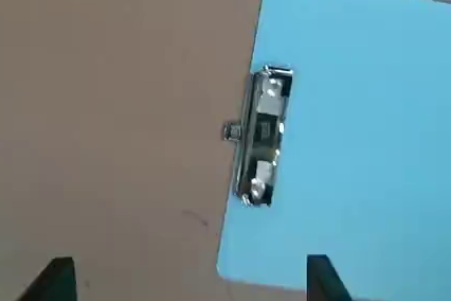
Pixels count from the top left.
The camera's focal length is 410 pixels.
(1) Is it at most 2 inches in a straight line from the gripper's fingertips to the silver clip at (256, 133)? (Y/N)
Solution: N
(2) Given the fingertips' 6.4 inches straight-line range, does the blue board at (417, 166) lie in range? (Y/N)
Solution: N
